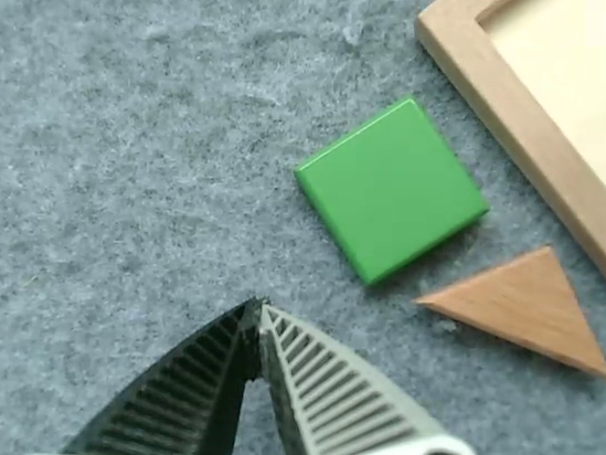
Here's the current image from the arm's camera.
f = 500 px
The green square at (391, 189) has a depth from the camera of 12.3cm.
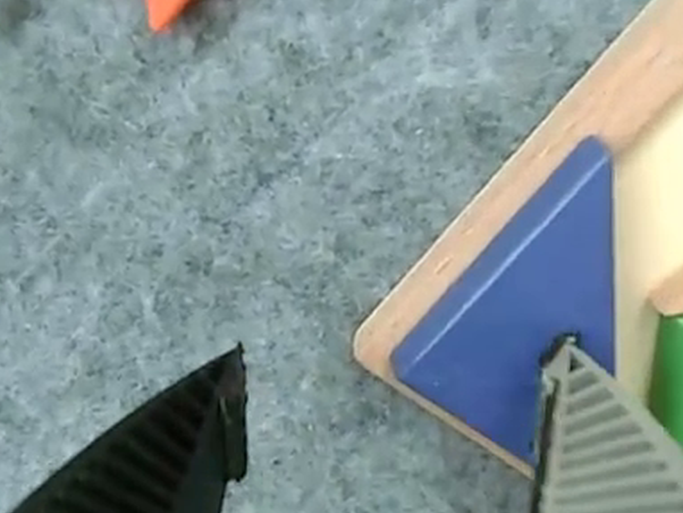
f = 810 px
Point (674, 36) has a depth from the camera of 11.8cm.
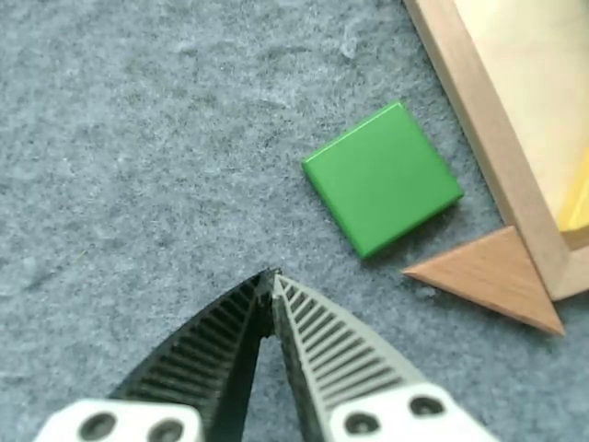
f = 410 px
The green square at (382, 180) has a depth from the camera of 12.2cm.
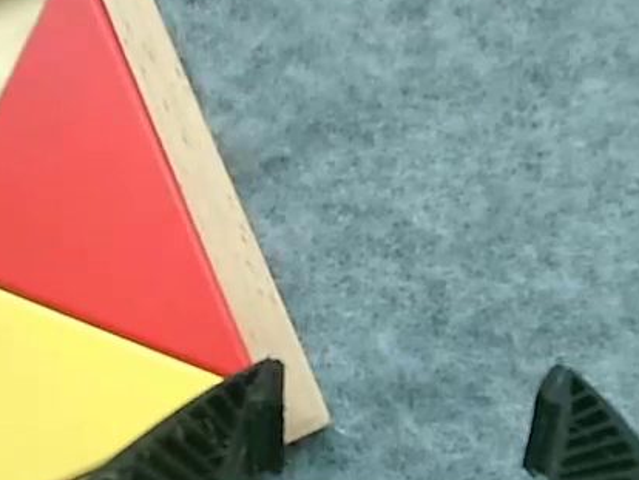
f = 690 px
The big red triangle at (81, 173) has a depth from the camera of 13.8cm.
